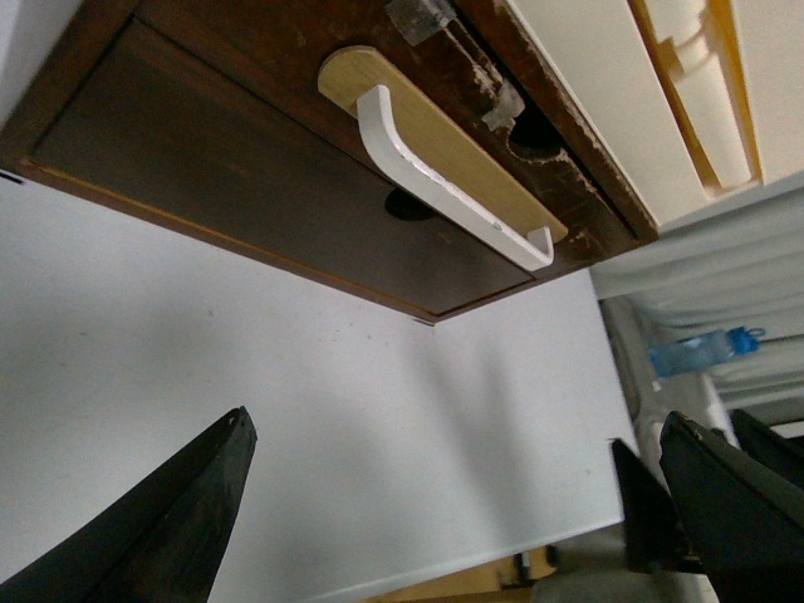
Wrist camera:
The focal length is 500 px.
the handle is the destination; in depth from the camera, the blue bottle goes closer
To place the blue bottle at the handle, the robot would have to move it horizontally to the left in the image.
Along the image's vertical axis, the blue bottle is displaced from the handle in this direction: down.
